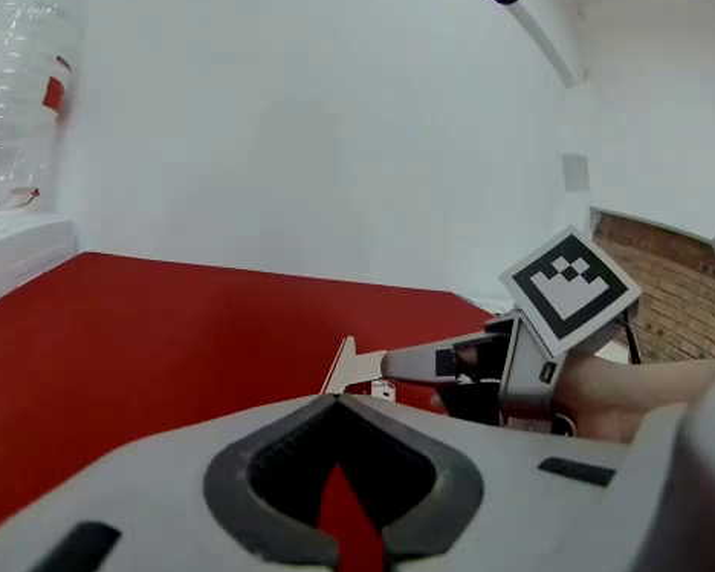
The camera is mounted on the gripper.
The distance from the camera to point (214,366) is 8.8 in.
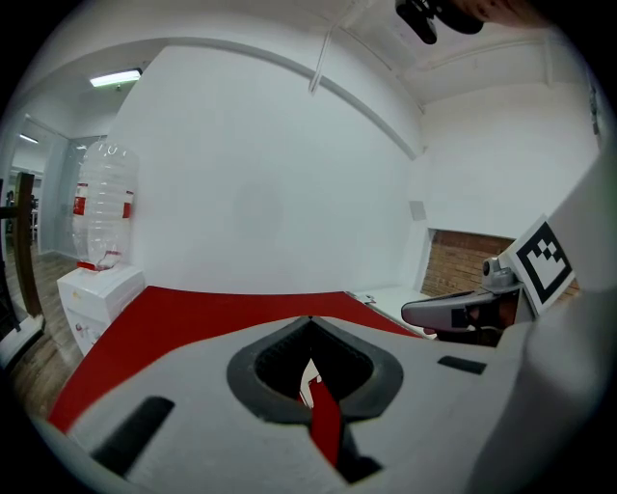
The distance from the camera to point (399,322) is 27.2 in.
